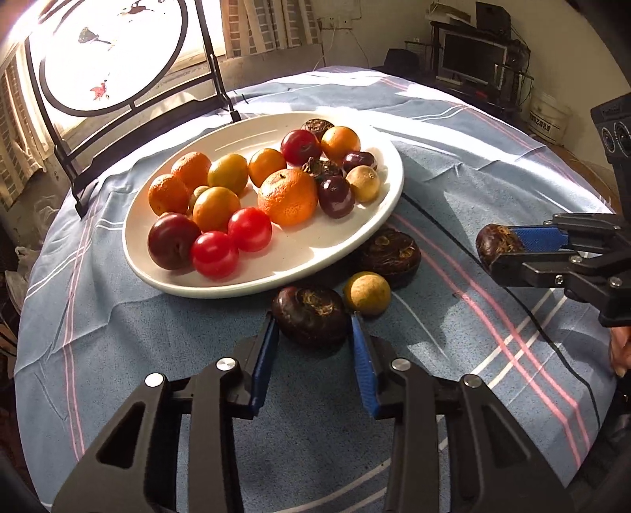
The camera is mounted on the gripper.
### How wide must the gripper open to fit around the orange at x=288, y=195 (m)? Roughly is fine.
0.04 m

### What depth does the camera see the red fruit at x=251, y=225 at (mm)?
154 mm

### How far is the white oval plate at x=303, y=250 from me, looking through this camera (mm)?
164 mm

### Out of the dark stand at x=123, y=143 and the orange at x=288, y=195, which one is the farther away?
the dark stand

